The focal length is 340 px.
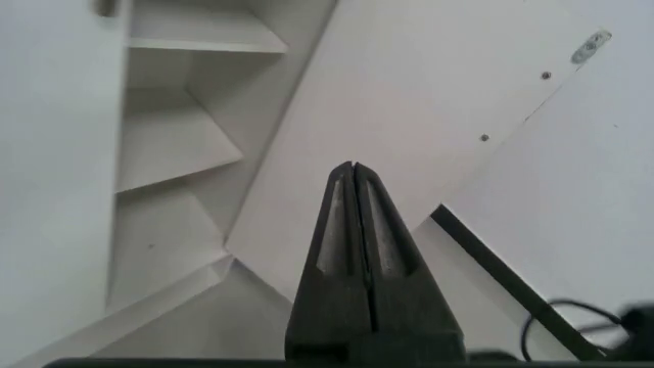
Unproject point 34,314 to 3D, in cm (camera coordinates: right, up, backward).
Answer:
(-23.4, -10.3, -26.3)

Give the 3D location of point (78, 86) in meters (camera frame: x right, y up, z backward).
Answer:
(-0.144, 0.059, -0.192)

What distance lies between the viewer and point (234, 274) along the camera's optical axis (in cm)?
57.1

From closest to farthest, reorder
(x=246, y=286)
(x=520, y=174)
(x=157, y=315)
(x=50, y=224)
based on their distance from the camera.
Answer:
1. (x=50, y=224)
2. (x=157, y=315)
3. (x=246, y=286)
4. (x=520, y=174)

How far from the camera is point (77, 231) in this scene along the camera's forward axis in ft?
0.817

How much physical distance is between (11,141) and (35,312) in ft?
0.537

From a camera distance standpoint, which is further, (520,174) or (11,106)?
(520,174)

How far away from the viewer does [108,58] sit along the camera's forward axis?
19.7cm

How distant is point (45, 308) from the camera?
0.884ft

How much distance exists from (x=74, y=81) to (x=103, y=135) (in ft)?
0.136

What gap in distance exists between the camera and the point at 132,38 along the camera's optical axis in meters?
0.204

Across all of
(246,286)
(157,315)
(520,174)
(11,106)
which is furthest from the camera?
(520,174)

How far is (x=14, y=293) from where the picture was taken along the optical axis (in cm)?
23.9

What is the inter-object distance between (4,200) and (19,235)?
0.033 m

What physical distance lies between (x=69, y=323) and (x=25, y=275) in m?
0.094

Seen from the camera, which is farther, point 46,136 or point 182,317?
point 182,317

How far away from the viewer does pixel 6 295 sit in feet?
0.766

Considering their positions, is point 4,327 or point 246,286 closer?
point 4,327

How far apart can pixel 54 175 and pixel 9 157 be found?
1.10 inches

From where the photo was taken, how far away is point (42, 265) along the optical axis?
0.796ft

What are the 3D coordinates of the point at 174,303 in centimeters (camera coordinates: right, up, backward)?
(-21.6, -16.8, -47.5)

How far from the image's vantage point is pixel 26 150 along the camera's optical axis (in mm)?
188

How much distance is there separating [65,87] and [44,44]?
2.4cm
